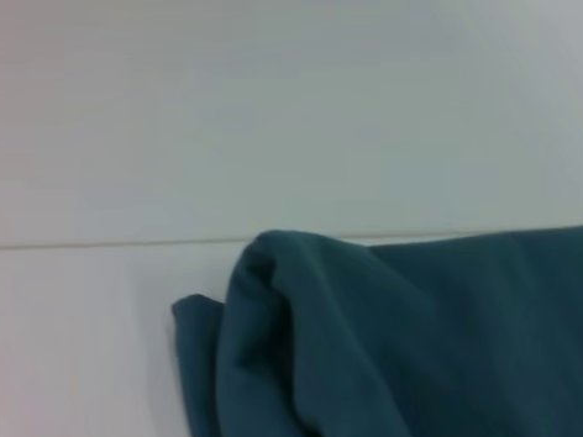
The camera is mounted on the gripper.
What is the distance between the surface at 405,91 and the surface at 227,10, measured point to point? (Unit: centimetres) No need to be exact.
14
what depth is the surface at 121,245 at
(Unit: centimetres) No need to be exact.
32
Quick one: depth of the surface at 573,390? (Unit: centimetres) No need to be exact.
29
Determine whether the surface at 405,91 is positioned at a distance of less than 20 cm from the camera. Write 1 for yes and 0 for no.
0
Give me the direct distance from the surface at 121,245 to the surface at 350,422. (Unit: centimetres) No need to be exact.
13
Tell me the distance from the viewpoint to the surface at 227,10. (Unit: centimetres) No need to be exact.
51
